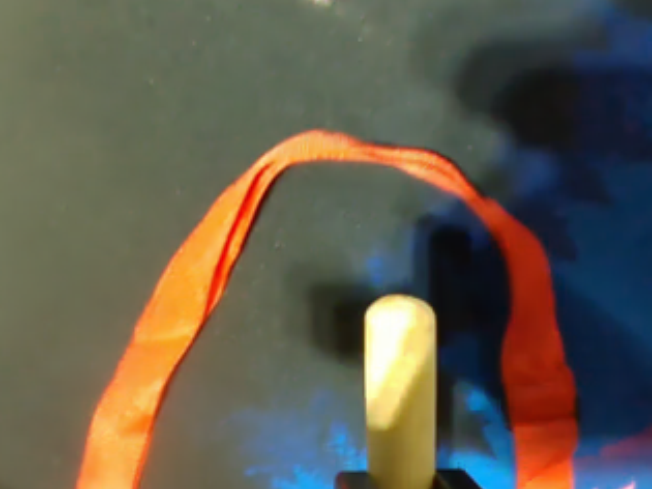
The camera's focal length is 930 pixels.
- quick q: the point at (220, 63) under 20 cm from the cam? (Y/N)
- N
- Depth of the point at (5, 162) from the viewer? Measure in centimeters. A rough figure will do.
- 37 cm
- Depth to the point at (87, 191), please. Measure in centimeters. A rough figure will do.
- 37 cm
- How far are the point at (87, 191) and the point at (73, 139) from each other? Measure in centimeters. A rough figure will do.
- 2 cm
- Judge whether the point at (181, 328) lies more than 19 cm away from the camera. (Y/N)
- Y
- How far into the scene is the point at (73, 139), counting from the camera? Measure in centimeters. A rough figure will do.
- 36 cm
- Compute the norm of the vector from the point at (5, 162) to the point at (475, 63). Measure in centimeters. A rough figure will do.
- 19 cm
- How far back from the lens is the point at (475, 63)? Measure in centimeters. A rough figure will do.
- 36 cm
